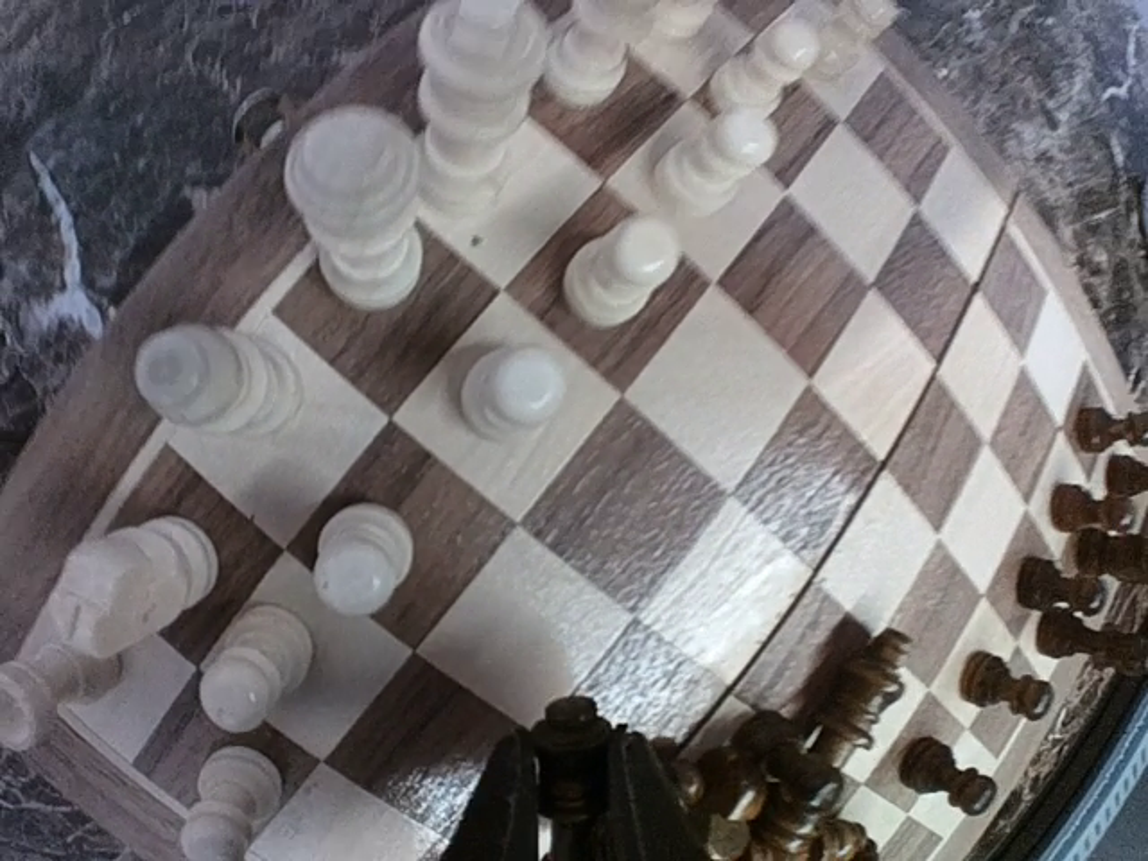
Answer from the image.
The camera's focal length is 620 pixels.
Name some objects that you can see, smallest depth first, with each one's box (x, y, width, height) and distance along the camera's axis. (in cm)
1. white chess piece: [283, 106, 140, 204], 5.9 cm
2. white chess piece: [135, 325, 166, 111], 6.1 cm
3. white chess piece: [418, 0, 129, 217], 6.1 cm
4. white chess piece: [48, 517, 171, 141], 6.4 cm
5. white chess piece: [314, 504, 99, 111], 8.0 cm
6. white chess piece: [461, 346, 106, 95], 8.4 cm
7. white chess piece: [181, 746, 101, 115], 8.8 cm
8. white chess piece: [199, 604, 115, 130], 8.8 cm
9. white chess piece: [563, 215, 119, 113], 9.2 cm
10. white chess piece: [709, 18, 113, 97], 9.9 cm
11. white chess piece: [544, 0, 114, 108], 10.0 cm
12. white chess piece: [653, 109, 124, 108], 10.7 cm
13. wooden chess board: [0, 0, 1130, 861], 12.6 cm

